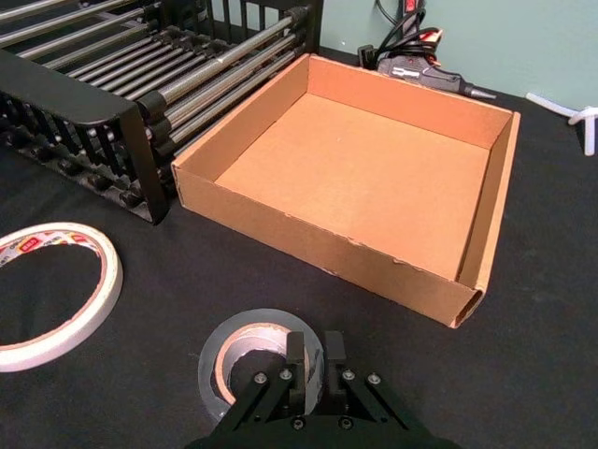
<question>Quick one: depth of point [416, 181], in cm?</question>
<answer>Depth: 29.9 centimeters.</answer>
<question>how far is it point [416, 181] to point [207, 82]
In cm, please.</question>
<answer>I'd say 18.0 centimeters.</answer>
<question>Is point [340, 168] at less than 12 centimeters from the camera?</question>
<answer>no</answer>
